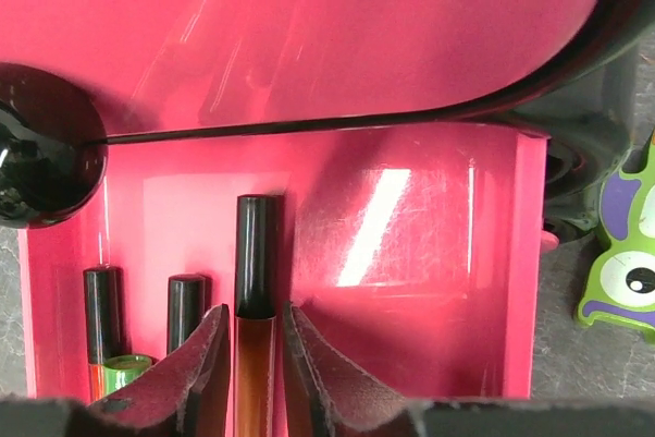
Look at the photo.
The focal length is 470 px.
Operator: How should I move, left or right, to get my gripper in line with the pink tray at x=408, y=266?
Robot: right
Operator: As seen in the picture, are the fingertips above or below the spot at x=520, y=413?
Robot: above
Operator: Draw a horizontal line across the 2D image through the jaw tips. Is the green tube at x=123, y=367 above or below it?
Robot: below
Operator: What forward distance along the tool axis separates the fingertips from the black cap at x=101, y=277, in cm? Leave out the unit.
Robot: 3.2
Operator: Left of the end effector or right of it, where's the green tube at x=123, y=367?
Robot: left
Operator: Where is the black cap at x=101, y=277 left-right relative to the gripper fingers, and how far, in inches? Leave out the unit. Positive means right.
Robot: -2.4
